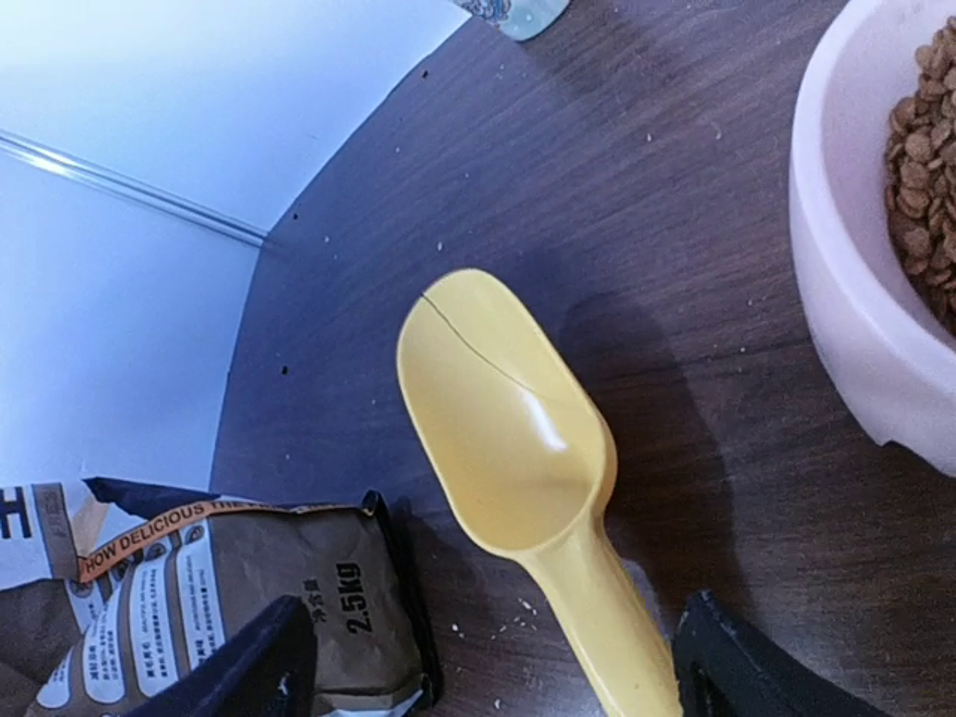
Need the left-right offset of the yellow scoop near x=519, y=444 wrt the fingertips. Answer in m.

Right: 0.01 metres.

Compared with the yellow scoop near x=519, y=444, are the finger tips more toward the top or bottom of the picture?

Bottom.

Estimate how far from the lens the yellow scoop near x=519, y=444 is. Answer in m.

0.18 metres.

